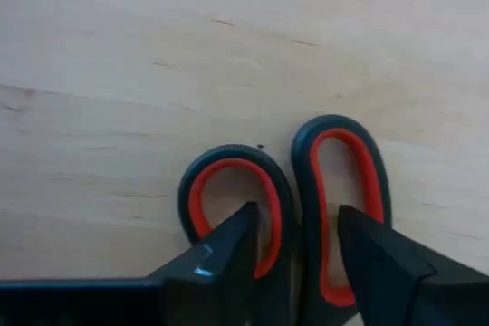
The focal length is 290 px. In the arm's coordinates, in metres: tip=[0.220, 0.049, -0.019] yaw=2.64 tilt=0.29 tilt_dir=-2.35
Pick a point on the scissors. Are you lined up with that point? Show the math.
Scissors: at (270, 300)
Where the gripper would land: (298, 216)
Error right in the image ≈ -0.012 m
Error up in the image ≈ -0.021 m
Image right, in the arm's axes = (cos(yaw), sin(yaw)) = (cos(2.64), sin(2.64)) = (-0.877, 0.481)
Image up, in the arm's axes = (-sin(yaw), cos(yaw)) = (-0.481, -0.877)
Move = error right · image right + error up · image up = -0.012 · (-0.877, 0.481) + (-0.021) · (-0.481, -0.877) = (0.021, 0.013) m
Goal = tip + move = (0.220, 0.049) + (0.021, 0.013) = (0.241, 0.062) m
Length of the move = √(0.021² + 0.013²) = 0.025 m
Lined up (within 0.02 m)? 0.025 ≥ 0.02, so no
